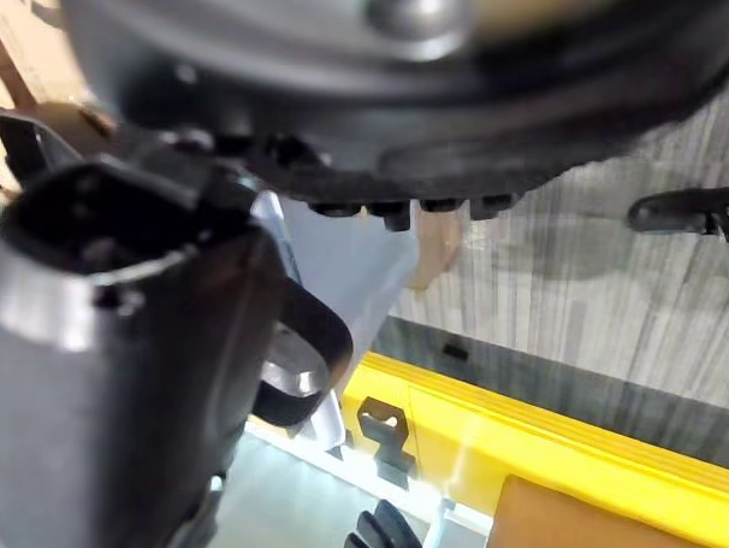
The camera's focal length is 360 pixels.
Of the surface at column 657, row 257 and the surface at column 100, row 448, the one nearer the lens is the surface at column 100, row 448.
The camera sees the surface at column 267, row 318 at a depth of 2.8 in.
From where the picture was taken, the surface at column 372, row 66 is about 1.9 in away.
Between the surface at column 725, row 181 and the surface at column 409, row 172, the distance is 29.5 in.
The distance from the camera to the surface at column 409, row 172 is 2.5 in.
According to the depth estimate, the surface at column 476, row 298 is 37.0 in from the camera.
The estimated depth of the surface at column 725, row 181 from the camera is 21.4 in.
